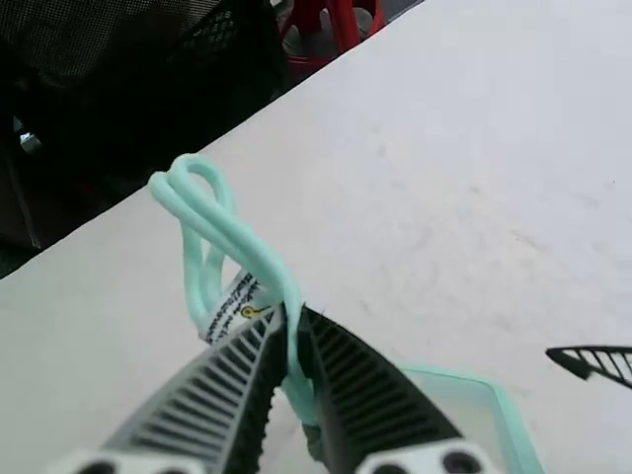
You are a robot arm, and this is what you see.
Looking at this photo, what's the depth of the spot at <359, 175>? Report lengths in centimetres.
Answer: Close to 43.6 cm.
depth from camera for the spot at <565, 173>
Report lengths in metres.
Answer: That's 0.383 m.
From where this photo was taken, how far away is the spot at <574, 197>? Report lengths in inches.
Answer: Around 14.7 in.
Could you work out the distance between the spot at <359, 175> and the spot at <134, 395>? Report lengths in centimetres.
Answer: My estimate is 28.9 cm.
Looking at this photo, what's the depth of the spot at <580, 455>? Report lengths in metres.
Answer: That's 0.293 m.
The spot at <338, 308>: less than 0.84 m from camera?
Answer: Yes
